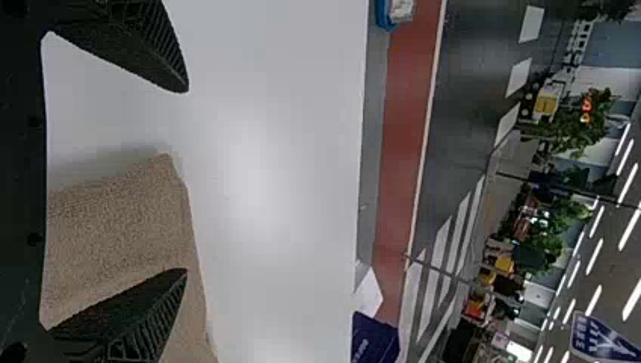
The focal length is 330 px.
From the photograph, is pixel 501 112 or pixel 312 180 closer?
pixel 312 180

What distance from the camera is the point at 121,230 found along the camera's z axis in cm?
27.4

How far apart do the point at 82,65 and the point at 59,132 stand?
0.166ft

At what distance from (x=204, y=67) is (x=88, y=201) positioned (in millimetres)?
152

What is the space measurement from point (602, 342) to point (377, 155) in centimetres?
232.4

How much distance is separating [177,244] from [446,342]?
30.754ft

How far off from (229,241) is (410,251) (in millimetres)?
3590

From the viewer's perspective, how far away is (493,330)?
822.1 centimetres

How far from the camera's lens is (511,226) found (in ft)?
32.379

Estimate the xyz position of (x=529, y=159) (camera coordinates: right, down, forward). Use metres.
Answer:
(5.991, -0.587, 9.306)

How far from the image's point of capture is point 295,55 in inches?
15.36

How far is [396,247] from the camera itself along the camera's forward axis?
133.57 inches

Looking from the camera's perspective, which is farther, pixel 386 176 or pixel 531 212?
pixel 531 212

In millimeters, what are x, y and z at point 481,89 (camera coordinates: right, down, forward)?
(2158, -1210, 4369)

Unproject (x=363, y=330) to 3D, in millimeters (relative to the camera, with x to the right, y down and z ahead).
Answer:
(289, 1015, 2200)

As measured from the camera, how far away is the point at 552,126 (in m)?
7.407

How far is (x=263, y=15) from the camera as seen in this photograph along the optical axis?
0.340m

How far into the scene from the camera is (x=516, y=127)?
24.414ft

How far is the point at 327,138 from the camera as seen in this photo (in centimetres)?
48.1

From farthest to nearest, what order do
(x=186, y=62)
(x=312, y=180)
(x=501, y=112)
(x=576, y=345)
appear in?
1. (x=501, y=112)
2. (x=576, y=345)
3. (x=312, y=180)
4. (x=186, y=62)

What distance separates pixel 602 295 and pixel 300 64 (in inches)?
370.41

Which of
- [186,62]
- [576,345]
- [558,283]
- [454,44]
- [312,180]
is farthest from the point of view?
[558,283]

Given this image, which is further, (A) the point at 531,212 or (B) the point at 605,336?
(A) the point at 531,212
